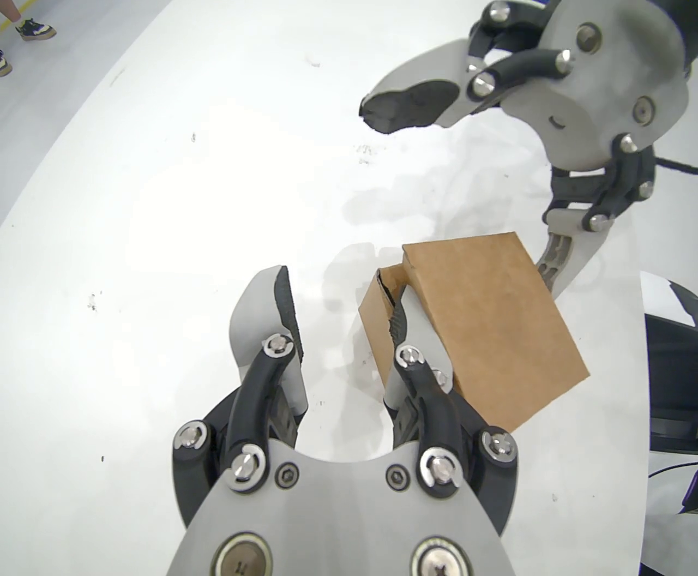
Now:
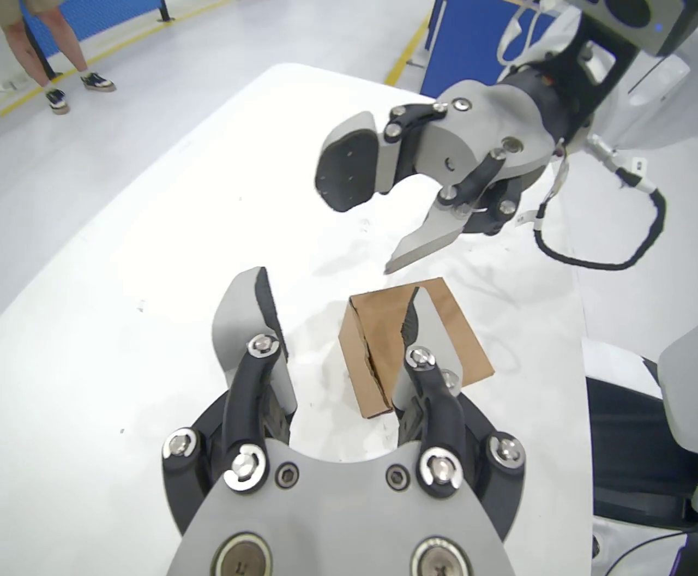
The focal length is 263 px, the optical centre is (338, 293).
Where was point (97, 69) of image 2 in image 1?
[31, 15]
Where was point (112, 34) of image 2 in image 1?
out of view
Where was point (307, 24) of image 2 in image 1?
out of view
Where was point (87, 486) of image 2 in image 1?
[81, 522]
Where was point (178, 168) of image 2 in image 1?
[109, 108]
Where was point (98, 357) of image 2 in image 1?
[57, 374]
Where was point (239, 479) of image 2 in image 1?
on the gripper
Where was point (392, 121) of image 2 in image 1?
moved
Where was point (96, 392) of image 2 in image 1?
[64, 416]
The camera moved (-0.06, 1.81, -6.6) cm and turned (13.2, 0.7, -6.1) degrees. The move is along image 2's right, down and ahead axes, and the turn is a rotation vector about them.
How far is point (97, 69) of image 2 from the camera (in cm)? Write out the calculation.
Match in image 1: (31, 15)
Lens distortion: too large to triangulate
Depth ≈ 180.6 cm
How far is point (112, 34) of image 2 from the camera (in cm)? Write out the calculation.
Match in image 1: out of view, so can't triangulate
Depth ≈ 198.8 cm
